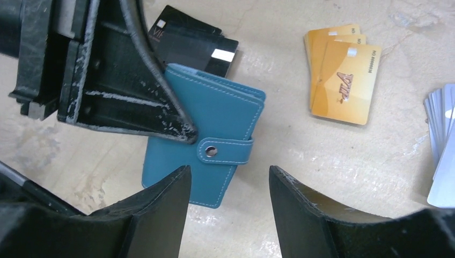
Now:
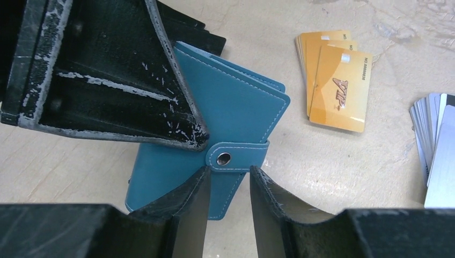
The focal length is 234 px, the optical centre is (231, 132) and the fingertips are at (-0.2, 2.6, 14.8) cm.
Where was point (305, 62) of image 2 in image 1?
[311, 58]
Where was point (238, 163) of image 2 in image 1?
[225, 156]
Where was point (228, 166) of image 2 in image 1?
[216, 159]
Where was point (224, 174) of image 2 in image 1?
[214, 165]
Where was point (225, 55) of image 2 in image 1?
[239, 56]
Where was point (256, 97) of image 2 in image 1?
[234, 102]
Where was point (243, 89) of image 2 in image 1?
[222, 96]
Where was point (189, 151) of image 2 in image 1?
[183, 143]
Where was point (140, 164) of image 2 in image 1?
[150, 151]
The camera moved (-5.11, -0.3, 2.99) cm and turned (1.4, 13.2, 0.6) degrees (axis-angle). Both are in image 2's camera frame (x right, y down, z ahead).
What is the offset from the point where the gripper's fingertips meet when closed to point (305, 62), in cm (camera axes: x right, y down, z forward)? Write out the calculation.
Same point in image 1: (311, 58)
Lens distortion: small
With the camera's turn undone = (311, 58) rotated by (-1.4, -13.2, -0.6) degrees = (253, 67)
Parallax in x = 253 - 305 = -52 px
Pixels from centre = 253 - 231 = 22 px
Depth = (focal length · move right - pixels from centre · move ahead) / parallax = (234 · (-5.11) - 22 · 2.99) / (-52) = (-1195.74 - 65.78) / (-52) = -1261.52 / (-52) = 24.3 cm
Right of the camera = (x - centre x) · depth / focal length = (305 - 231) · 24.3 / 234 = 7.7 cm
Down from the camera = (y - centre y) · depth / focal length = (62 - 132) · 24.3 / 234 = -7.3 cm
From the fingertips = (right, down, depth) - fingertips = (7.7, -7.3, 24.3) - (-0.2, 2.6, 14.8) = (7.9, -9.9, 9.5) cm
Between the fingers? no
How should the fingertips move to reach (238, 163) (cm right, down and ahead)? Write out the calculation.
Same point in image 1: (225, 156)
Lens distortion: small
With the camera's turn undone = (225, 156) rotated by (-1.4, -13.2, -0.6) degrees = (170, 163)
Parallax in x = 170 - 238 = -68 px
Pixels from centre = 170 - 231 = -61 px
Depth = (focal length · move right - pixels from centre · move ahead) / parallax = (234 · (-5.11) - (-61) · 2.99) / (-68) = (-1195.74 - (-182.39)) / (-68) = -1013.35 / (-68) = 14.9 cm
Right of the camera = (x - centre x) · depth / focal length = (238 - 231) · 14.9 / 234 = 0.4 cm
Down from the camera = (y - centre y) · depth / focal length = (163 - 132) · 14.9 / 234 = 2.0 cm
From the fingertips = (right, down, depth) - fingertips = (0.4, 2.0, 14.9) - (-0.2, 2.6, 14.8) = (0.6, -0.6, 0.1) cm
Between the fingers? maybe
